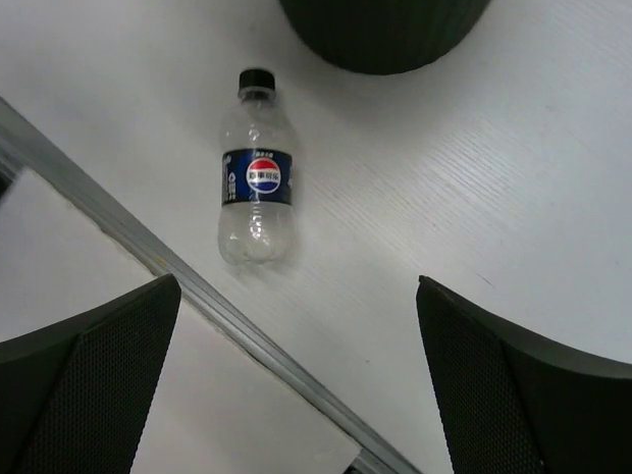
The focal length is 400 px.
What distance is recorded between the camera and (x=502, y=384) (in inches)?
3.31

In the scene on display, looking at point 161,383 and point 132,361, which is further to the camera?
point 161,383

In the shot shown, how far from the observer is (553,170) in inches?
12.57

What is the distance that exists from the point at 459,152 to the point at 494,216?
60mm

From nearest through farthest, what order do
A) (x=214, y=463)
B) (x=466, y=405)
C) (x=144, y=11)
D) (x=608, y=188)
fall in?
(x=466, y=405) < (x=608, y=188) < (x=214, y=463) < (x=144, y=11)

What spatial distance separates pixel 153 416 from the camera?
355 mm

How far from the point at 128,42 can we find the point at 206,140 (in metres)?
0.126

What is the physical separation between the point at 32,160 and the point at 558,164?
1.581 ft

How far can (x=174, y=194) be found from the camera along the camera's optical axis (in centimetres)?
36.4

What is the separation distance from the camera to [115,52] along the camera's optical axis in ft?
1.241

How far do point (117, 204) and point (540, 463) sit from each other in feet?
1.264

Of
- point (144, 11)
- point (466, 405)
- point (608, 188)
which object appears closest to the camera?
point (466, 405)

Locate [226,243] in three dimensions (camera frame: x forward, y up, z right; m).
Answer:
(0.299, -0.005, -0.067)

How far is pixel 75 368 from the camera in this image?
0.279ft

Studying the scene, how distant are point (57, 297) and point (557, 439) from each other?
0.420 meters

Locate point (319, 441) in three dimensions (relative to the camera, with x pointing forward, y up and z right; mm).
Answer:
(335, -174, 3)

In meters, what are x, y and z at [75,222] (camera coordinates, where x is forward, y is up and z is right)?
(0.374, 0.014, -0.227)

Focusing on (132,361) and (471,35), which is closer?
(132,361)

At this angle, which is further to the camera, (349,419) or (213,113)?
(213,113)

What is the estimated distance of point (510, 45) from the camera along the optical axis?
32.8 centimetres

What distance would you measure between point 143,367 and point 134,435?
1.9 centimetres

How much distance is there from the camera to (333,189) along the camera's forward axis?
34.3 cm

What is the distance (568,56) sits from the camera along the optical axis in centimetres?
32.1
